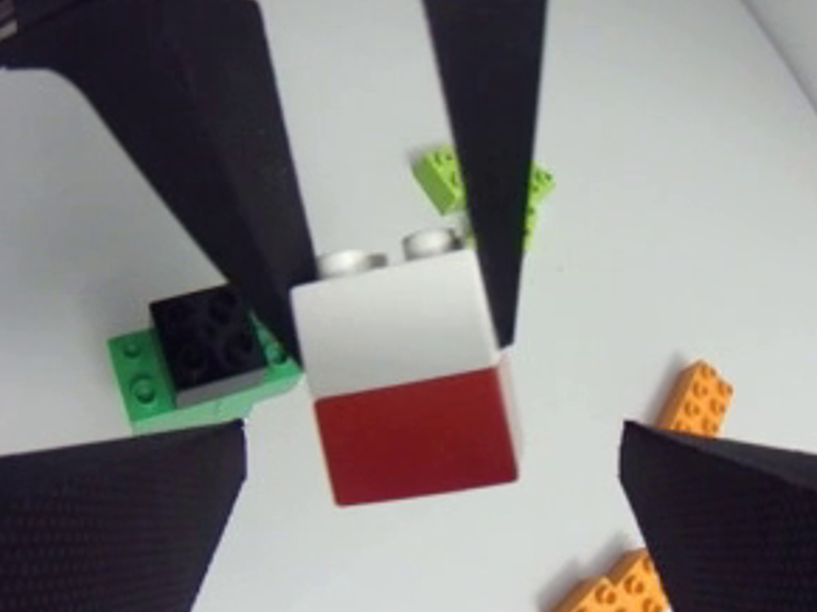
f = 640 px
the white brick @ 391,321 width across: 0.7 inches.
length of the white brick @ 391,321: 1.2 inches.
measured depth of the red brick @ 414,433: 4.0 inches.
